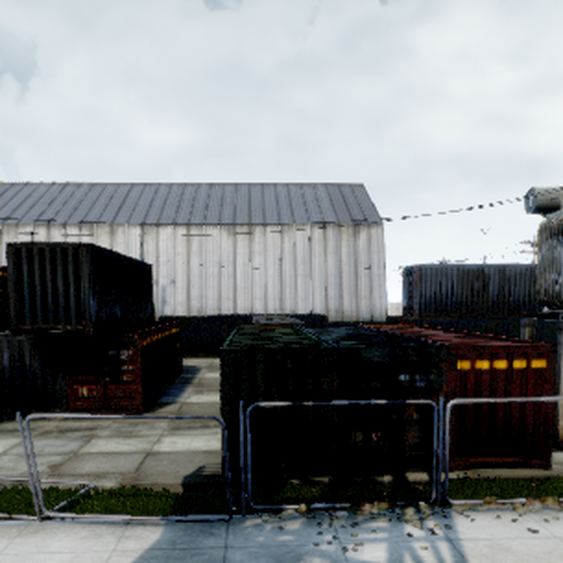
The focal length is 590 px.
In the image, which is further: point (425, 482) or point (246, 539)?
point (425, 482)

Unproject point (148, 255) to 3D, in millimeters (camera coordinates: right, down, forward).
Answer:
(-12497, -2005, 56816)

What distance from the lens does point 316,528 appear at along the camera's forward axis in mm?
10006

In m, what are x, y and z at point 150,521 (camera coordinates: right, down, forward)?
(-2.44, 4.50, 10.46)

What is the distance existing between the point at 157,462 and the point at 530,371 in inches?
369

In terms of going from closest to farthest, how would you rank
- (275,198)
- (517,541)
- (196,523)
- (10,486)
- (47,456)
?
(517,541) → (196,523) → (10,486) → (47,456) → (275,198)

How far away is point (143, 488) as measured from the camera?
12.4 meters

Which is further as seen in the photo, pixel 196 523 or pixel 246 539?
pixel 196 523

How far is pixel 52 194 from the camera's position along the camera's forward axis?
6499 cm

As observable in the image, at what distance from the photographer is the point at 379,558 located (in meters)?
8.76

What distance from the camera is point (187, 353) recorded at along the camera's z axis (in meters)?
42.3

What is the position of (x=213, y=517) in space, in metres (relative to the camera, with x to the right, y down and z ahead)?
(-1.29, 4.49, 10.61)

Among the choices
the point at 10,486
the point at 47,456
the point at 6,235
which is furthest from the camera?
the point at 6,235

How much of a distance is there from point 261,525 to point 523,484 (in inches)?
238

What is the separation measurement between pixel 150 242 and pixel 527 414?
156ft

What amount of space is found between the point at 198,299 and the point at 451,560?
4842 cm

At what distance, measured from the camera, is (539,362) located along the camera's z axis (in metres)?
13.6

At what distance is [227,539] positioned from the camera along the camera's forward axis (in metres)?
9.56

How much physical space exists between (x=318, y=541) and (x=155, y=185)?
6251 centimetres

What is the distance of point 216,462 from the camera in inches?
570

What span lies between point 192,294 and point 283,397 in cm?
4351

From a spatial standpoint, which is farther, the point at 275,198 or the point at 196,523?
the point at 275,198

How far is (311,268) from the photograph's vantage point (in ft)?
188
